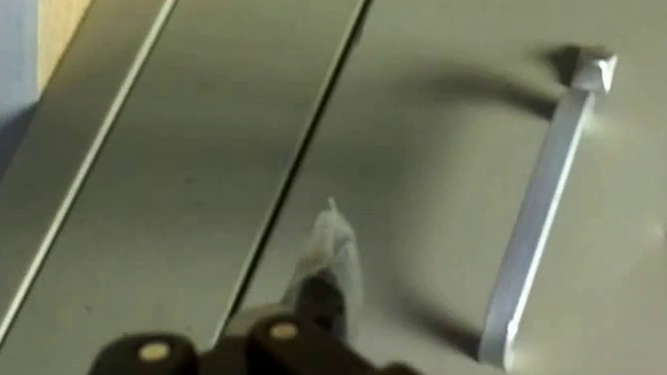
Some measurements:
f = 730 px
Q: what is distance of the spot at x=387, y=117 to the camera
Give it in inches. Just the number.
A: 10.9
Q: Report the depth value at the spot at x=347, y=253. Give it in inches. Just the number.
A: 6.1
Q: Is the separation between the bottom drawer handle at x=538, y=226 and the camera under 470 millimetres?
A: yes
